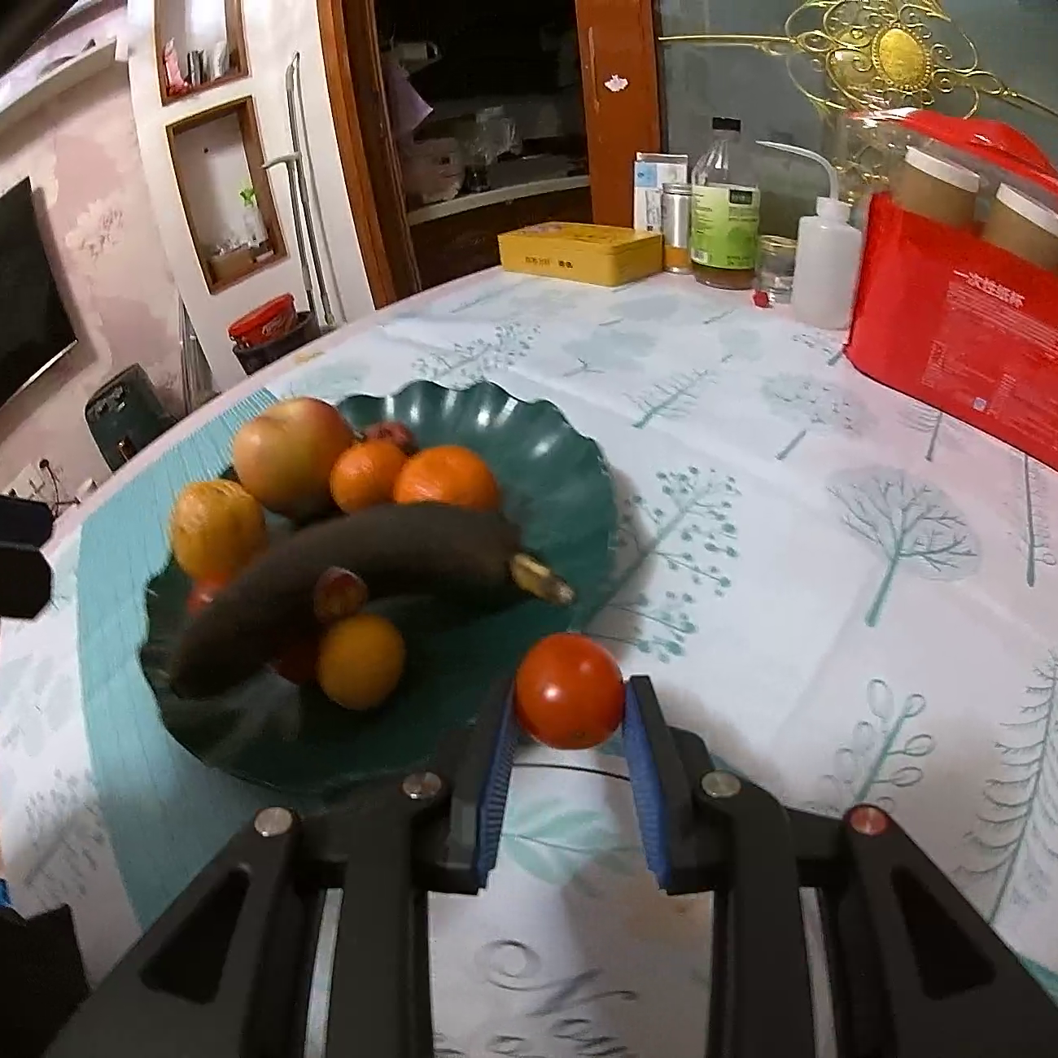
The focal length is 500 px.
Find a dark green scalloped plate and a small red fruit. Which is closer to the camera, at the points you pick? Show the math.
Dark green scalloped plate: pixel (274, 732), depth ≈ 15.6 cm
Small red fruit: pixel (568, 692), depth ≈ 11.2 cm
Compare the depths: 11.2 < 15.6
Closer to the camera: small red fruit
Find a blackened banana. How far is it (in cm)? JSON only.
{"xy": [410, 548], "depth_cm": 16.7}
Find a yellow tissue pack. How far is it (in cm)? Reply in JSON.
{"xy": [600, 255], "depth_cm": 45.1}
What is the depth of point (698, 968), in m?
0.108
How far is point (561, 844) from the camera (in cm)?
14.0
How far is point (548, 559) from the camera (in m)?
0.204
